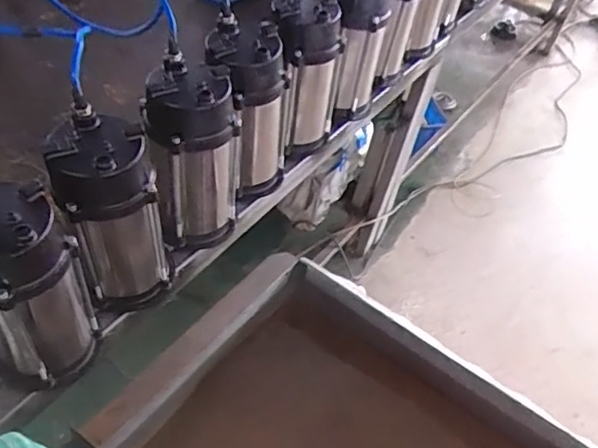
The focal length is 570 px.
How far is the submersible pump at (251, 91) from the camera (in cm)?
91.9
